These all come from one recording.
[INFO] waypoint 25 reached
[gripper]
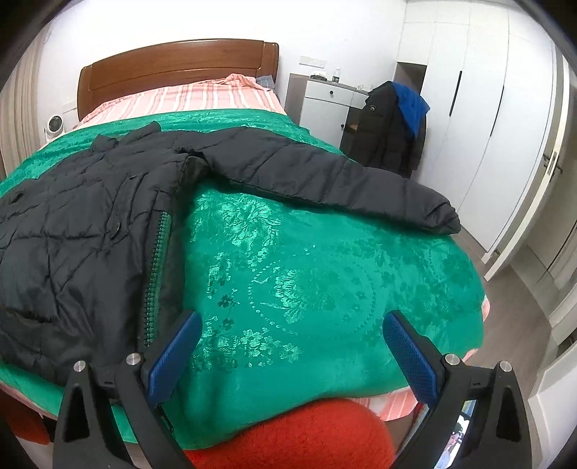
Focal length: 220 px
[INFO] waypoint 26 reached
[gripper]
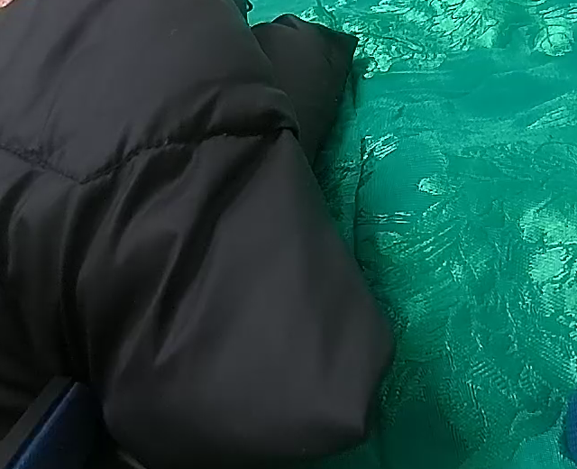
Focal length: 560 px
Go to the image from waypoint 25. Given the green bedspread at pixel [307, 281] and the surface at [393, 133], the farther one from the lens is the surface at [393, 133].
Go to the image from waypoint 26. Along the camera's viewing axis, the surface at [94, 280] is 10.1 cm out.
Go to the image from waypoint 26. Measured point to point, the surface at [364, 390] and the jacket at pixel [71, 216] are 6.4 cm apart.
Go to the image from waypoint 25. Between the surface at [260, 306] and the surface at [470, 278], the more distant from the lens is the surface at [470, 278].
